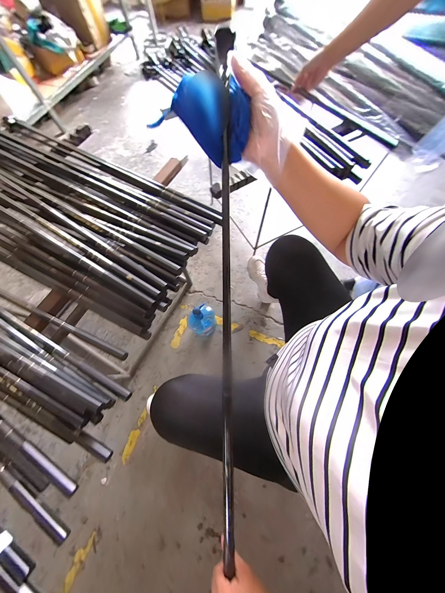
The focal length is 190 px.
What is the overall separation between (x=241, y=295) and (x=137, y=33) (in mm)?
2152

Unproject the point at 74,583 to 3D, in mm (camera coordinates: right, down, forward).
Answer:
(-507, 988, 664)

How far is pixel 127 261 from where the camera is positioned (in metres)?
0.416

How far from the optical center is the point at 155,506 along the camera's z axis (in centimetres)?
71.8

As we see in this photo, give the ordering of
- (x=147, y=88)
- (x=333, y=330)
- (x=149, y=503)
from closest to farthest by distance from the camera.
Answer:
1. (x=333, y=330)
2. (x=149, y=503)
3. (x=147, y=88)

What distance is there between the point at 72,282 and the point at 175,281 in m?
0.238

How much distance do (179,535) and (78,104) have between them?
8.840ft

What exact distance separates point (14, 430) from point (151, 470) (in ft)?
1.976

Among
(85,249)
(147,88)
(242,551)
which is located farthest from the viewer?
(147,88)

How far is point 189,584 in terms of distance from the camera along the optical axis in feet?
2.111

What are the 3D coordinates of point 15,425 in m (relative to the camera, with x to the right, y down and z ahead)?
(-0.384, 0.238, 0.358)

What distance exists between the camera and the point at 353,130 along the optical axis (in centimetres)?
56.1

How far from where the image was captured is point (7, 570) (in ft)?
0.948

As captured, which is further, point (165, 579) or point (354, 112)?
point (165, 579)

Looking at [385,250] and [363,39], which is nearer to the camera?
[385,250]

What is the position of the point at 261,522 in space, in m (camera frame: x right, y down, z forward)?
(0.135, 0.788, 0.675)

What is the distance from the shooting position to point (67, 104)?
1530 mm

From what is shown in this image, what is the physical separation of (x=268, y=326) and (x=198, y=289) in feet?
1.295

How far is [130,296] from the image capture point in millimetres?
387

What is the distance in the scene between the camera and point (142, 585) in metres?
0.649

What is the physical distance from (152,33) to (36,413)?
2.464 m

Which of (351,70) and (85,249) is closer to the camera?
(85,249)

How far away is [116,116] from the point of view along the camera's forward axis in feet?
4.736
